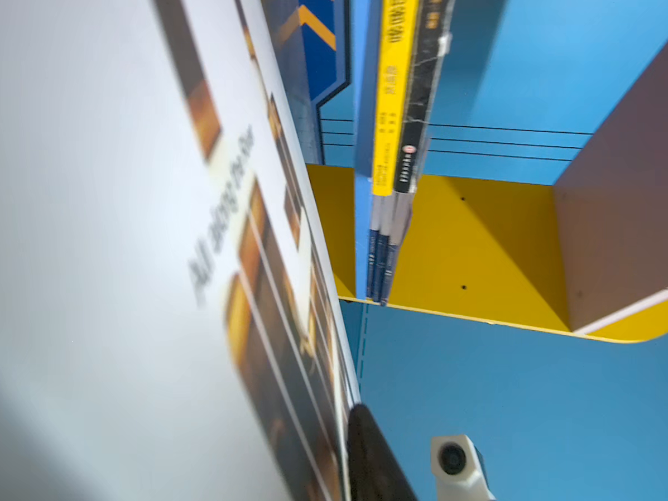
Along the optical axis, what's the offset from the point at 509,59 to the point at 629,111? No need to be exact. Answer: -0.19m
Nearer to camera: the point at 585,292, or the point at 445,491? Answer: The point at 445,491
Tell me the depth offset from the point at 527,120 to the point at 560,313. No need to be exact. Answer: -0.20m
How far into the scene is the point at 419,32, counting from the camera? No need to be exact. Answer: 0.16m
